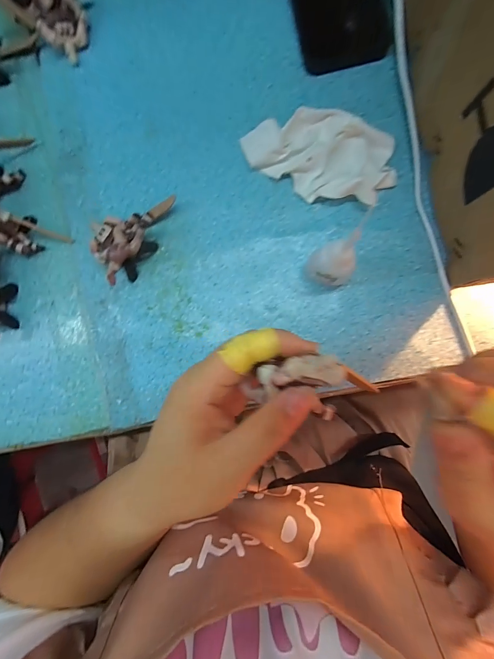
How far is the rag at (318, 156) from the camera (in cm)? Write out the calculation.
Endpoints: (239, 144), (394, 150)
Actual size: about 12.9 cm
Apparent size = sqrt((394 - 239)^2 + (150 - 144)^2) = 155 px
Focal length: about 300 px
Depth = focal length * actual size / apparent size = 300 * 12.9 / 155 = 25.0 cm
